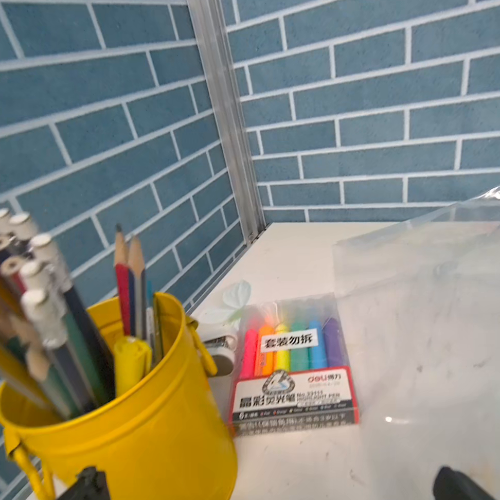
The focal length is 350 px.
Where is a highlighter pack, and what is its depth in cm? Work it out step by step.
Pixel: (292, 379)
Endpoints: (233, 372), (347, 358)
Apparent span = sqrt((347 - 233)^2 + (372 - 358)^2) = 115 px
Physical span ≈ 9.5 cm
Depth = focal length * physical span / apparent span = 350 * 9.5 / 115 = 28.9 cm
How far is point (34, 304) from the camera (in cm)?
10.9
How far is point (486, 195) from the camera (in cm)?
43.3
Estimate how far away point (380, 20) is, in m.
0.382
